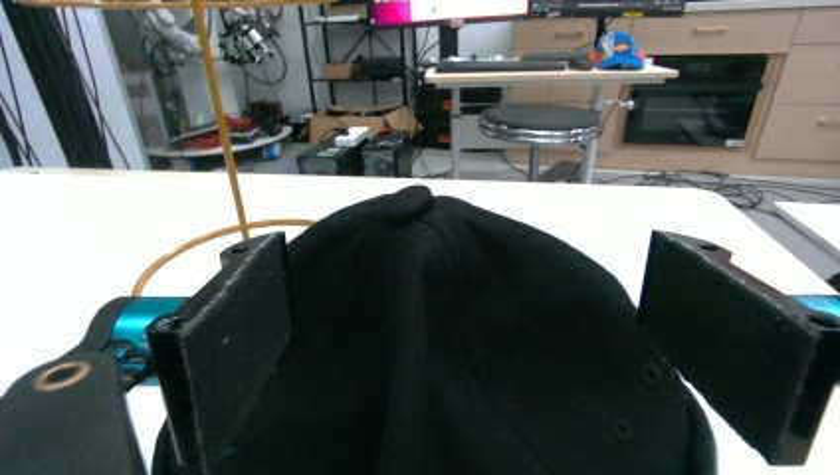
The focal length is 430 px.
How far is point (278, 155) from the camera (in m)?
3.033
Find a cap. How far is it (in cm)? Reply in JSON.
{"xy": [617, 50], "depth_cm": 147.0}
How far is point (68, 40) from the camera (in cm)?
122.6
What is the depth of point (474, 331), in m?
0.128
